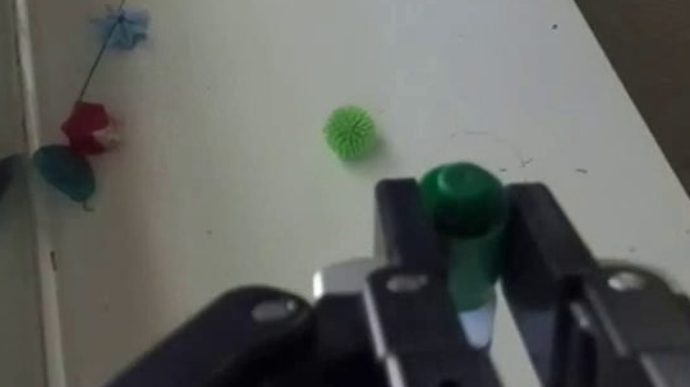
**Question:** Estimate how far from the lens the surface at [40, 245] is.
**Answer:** 668 millimeters

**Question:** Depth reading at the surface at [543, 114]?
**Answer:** 700 millimeters

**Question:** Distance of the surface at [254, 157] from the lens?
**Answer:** 696 millimeters

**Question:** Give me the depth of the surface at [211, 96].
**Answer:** 728 millimeters

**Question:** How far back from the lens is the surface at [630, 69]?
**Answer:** 1779 millimeters

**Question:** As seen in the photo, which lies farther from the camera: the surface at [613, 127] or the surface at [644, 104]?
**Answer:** the surface at [644, 104]

